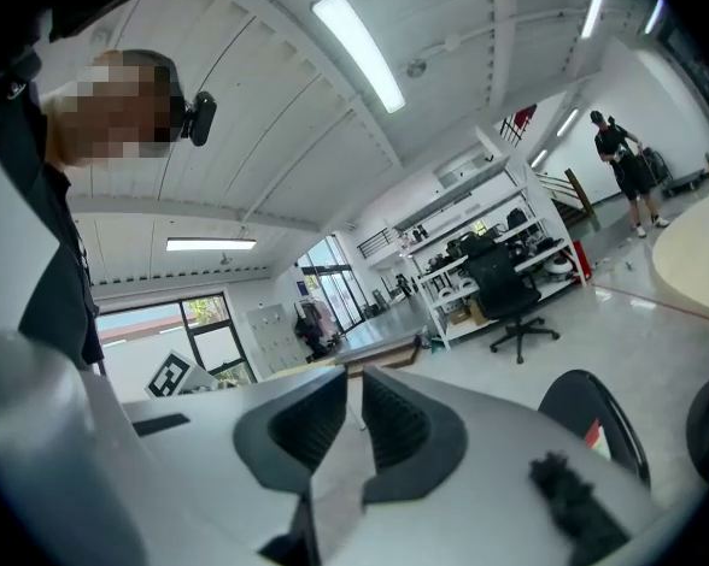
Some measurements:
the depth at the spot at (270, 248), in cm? 350.5
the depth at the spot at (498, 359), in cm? 136.9
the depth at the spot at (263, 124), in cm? 124.0
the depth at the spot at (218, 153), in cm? 126.5
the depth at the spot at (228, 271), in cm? 343.7
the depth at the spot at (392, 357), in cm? 264.2
